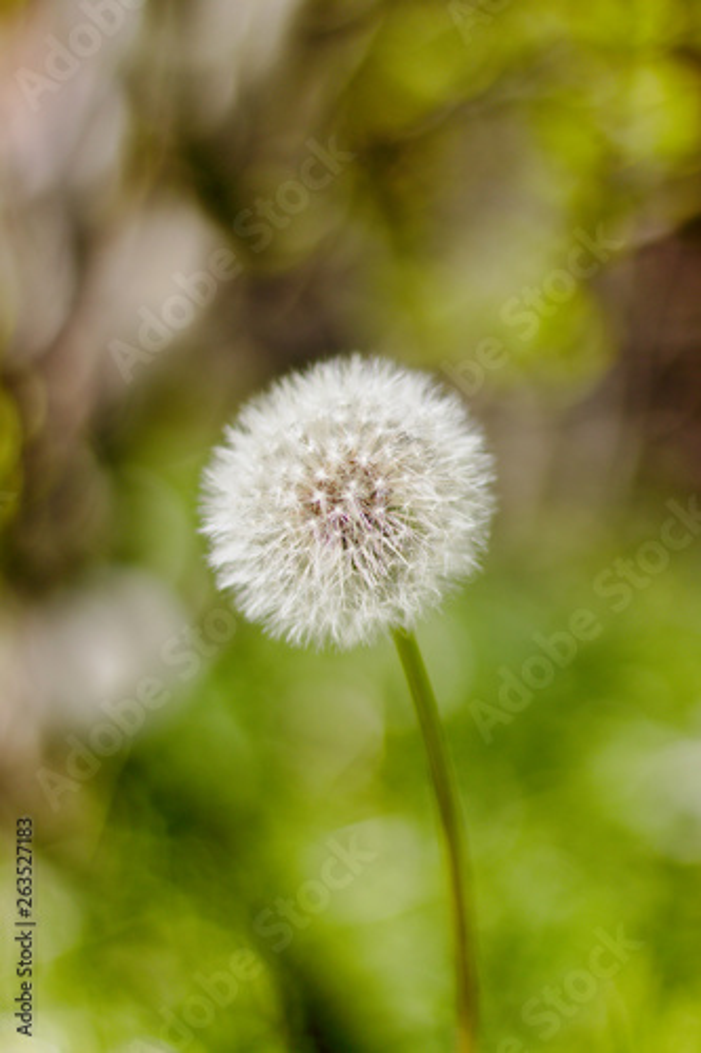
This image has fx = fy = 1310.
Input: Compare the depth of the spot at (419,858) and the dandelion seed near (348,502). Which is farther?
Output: the spot at (419,858)
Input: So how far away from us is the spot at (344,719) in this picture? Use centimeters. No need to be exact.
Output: 29 cm
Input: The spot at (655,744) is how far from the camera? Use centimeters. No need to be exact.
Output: 27 cm
